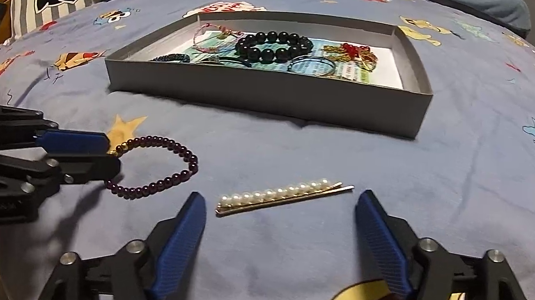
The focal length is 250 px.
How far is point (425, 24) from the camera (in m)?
0.463
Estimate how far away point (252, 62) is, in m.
0.263
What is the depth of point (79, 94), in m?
0.214
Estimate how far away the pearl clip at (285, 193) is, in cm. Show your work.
Physical size ≈ 6.5 cm
Endpoints: (216, 207), (341, 183)
Apparent size = √((341 - 216)² + (207 - 183)²) = 127 px
Depth = focal length · physical size / apparent size = 250 · 6.5 / 127 = 12.8 cm
